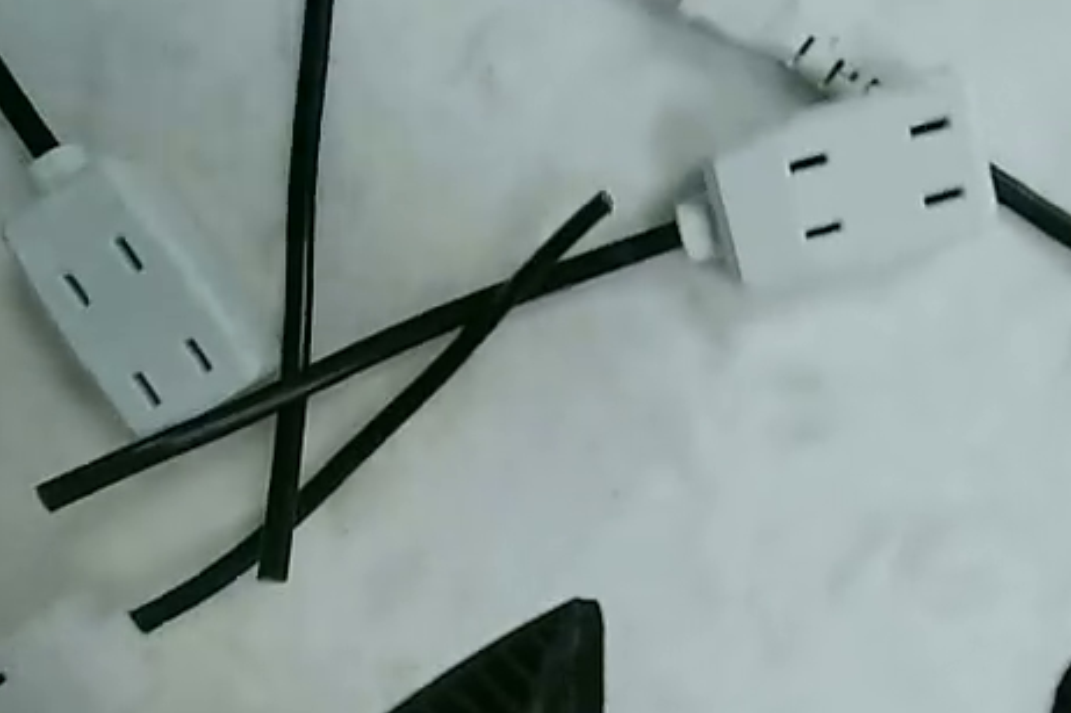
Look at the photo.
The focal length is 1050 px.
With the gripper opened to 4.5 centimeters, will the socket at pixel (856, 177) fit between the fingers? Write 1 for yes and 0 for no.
1
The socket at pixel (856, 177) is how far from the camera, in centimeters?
around 18.5 centimeters
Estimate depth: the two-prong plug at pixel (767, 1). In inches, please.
around 7.6 inches
